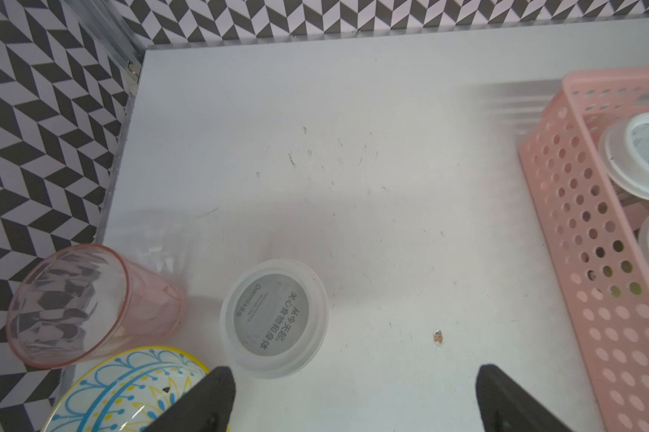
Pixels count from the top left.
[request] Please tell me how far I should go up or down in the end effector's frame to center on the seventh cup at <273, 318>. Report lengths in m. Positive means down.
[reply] 0.042
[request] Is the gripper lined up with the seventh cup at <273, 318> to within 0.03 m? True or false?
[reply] false
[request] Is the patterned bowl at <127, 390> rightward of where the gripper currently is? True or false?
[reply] false
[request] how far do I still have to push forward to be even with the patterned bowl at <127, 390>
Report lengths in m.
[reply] 0.058
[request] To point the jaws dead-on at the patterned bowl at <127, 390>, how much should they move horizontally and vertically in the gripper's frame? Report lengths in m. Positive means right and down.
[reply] -0.165, 0.105
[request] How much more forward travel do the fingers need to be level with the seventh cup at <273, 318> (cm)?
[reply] 6.5
